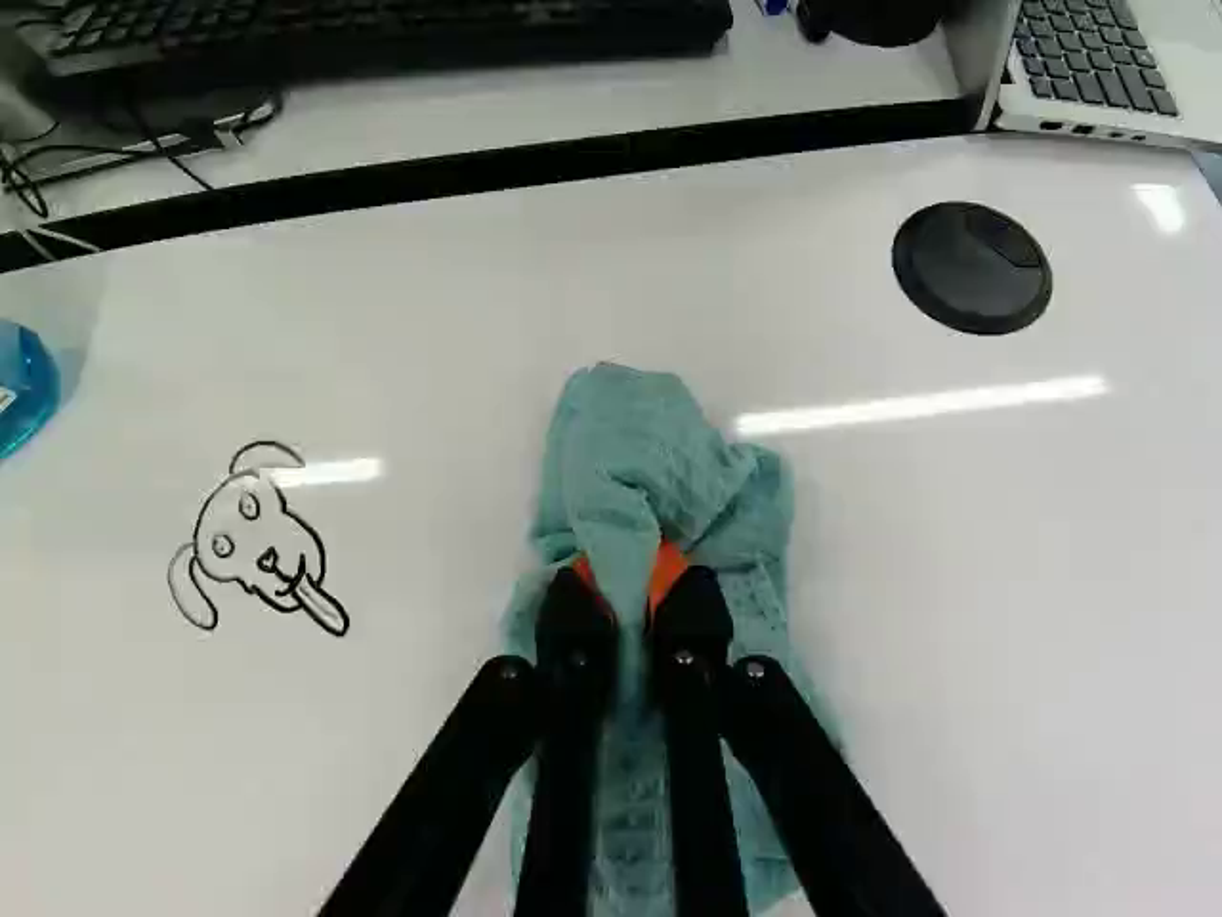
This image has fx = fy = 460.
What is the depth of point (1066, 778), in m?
0.19
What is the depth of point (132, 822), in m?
0.19
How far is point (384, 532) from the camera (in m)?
0.22
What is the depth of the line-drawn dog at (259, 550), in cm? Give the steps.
Real size ≈ 7.6 cm
Opposite edges: (167, 578), (317, 533)
Apparent size = √((317 - 167)² + (578 - 533)²) = 157 px
Depth = focal length · real size / apparent size = 460 · 7.6 / 157 = 22.3 cm
